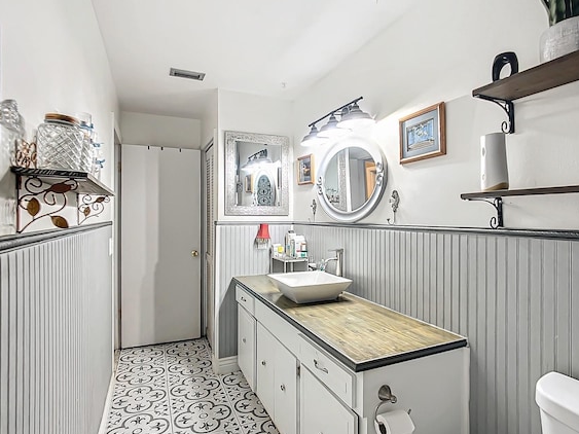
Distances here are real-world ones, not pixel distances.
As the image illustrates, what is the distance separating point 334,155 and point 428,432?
5.89ft

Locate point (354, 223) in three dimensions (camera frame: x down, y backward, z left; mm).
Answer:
(46, -2367, -454)

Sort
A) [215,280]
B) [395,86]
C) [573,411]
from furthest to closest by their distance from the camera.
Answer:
1. [215,280]
2. [395,86]
3. [573,411]

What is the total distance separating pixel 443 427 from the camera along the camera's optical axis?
56.8 inches

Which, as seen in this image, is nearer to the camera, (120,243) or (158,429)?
(158,429)

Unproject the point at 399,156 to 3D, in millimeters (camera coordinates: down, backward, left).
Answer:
(-349, -1947, -637)

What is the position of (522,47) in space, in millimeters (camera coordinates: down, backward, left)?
(-658, -1300, -908)

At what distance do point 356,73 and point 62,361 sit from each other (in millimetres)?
2273

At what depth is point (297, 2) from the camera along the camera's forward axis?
1.78m

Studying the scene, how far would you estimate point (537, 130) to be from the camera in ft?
4.10

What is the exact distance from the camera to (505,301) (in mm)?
1350

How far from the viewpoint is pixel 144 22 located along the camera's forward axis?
6.42 feet

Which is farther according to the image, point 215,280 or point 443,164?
point 215,280

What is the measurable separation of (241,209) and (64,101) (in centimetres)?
185

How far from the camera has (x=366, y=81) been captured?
223 centimetres

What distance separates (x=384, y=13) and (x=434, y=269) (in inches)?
56.4

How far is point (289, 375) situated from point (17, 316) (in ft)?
4.69

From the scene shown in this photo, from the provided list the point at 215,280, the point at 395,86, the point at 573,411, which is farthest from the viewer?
the point at 215,280

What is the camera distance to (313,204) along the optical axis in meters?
2.88

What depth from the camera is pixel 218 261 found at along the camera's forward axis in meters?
2.99

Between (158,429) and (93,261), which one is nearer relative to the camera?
(93,261)

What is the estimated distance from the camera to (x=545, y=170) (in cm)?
123

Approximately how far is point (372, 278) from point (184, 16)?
6.33ft
